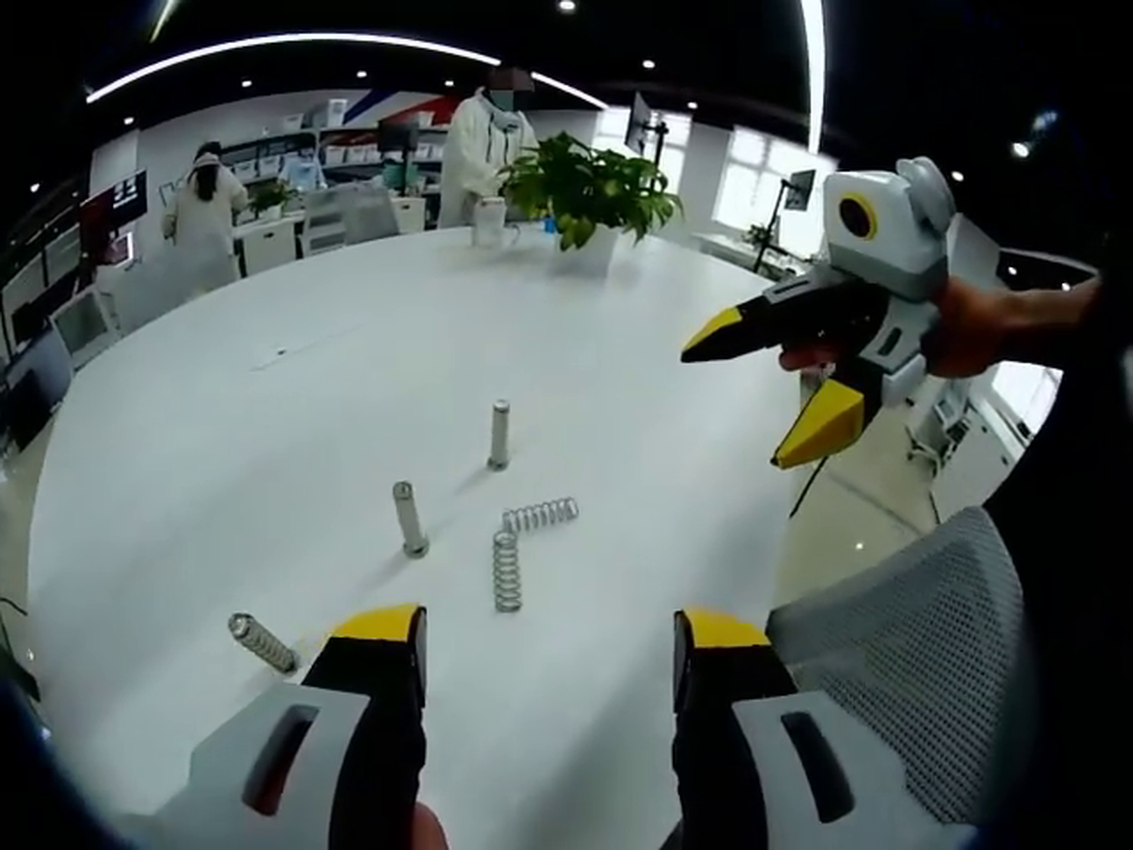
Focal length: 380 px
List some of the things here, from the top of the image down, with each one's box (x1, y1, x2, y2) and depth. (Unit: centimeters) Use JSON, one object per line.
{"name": "green potted plant", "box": [501, 133, 683, 273], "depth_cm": 65.0}
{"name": "computer monitor", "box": [784, 170, 816, 211], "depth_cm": 177.2}
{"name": "gray mesh chair", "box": [303, 184, 356, 257], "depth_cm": 195.9}
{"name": "gray mesh chair", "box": [343, 186, 400, 244], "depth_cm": 198.4}
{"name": "white cup", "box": [473, 197, 506, 250], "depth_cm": 84.6}
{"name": "metal bolt", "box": [487, 400, 510, 471], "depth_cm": 28.9}
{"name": "metal bolt", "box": [393, 482, 428, 558], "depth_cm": 21.2}
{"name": "metal spring", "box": [503, 498, 579, 533], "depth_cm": 26.4}
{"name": "metal spring", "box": [492, 531, 522, 613], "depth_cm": 22.3}

